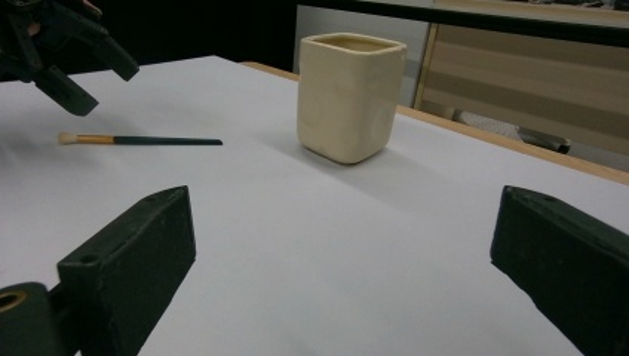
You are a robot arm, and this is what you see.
closer to viewer the cup at [349, 95] vs the brush at [140, 138]	The cup
nearest pick (pixel [143, 335], pixel [22, 111])	Pixel [143, 335]
distance from camera to pixel [358, 285]	192mm
real distance the cup at [349, 95] to pixel [239, 131]	155mm
